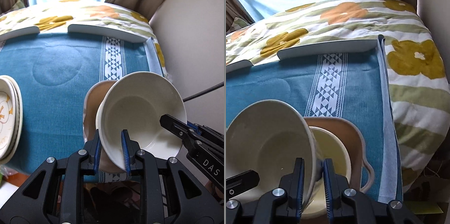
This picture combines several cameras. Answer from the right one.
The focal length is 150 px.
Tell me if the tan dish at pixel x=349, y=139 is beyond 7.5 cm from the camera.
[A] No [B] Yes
B
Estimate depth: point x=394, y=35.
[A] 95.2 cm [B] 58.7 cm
B
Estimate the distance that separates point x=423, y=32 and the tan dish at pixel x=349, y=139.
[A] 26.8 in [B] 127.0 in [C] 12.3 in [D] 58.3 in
A
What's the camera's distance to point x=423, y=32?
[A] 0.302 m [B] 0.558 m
B
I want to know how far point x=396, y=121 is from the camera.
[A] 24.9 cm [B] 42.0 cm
B
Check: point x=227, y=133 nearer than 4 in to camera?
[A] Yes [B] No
B
